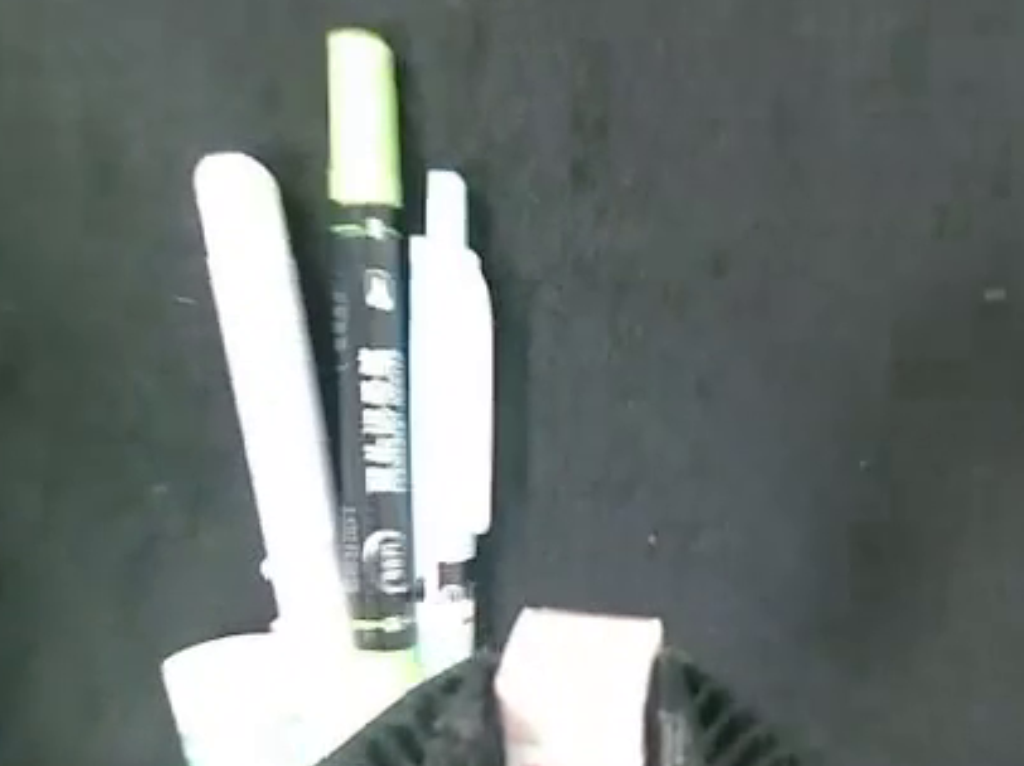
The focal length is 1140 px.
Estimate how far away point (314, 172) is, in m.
0.190
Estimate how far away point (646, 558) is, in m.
0.206
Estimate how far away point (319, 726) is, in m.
0.203
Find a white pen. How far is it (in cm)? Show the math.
Location: (450, 298)
Edges: (412, 423), (493, 423)
Apparent size = 493 - 412 = 81 px
Actual size ≈ 1.3 cm
Distance from the camera = focal length × actual size / apparent size = 1140 × 1.3 / 81 = 18.3 cm
